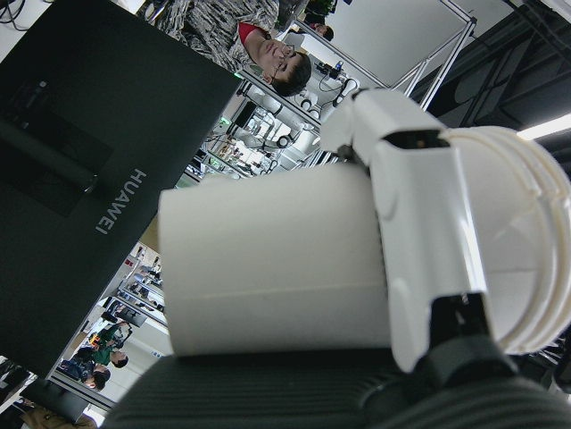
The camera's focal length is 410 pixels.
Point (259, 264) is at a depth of 121 mm.
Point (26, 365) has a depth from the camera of 572 mm.
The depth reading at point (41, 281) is 582 mm.
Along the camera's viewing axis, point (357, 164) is 133 mm out.
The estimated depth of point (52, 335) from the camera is 578 mm.
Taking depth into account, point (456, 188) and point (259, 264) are 57 mm apart.
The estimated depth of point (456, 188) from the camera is 97 mm.
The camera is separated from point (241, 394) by 111 mm.
